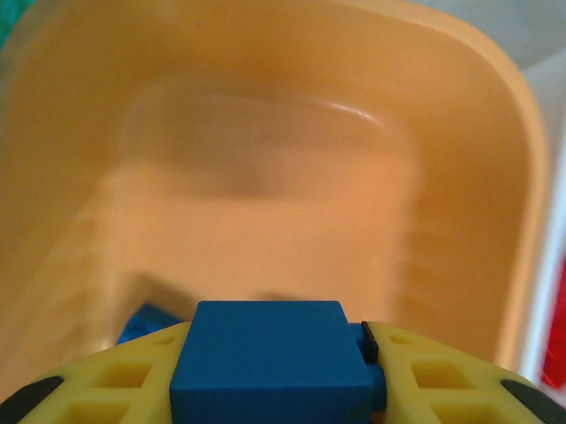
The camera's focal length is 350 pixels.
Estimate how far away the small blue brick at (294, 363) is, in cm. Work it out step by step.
Physical size ≈ 3.3 cm
Endpoints: (178, 363), (363, 363)
Apparent size = 363 − 178 = 185 px
Depth = focal length × physical size / apparent size = 350 × 3.3 / 185 = 6.2 cm
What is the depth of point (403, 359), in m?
0.066
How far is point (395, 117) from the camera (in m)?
0.158
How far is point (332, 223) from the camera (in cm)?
16.4
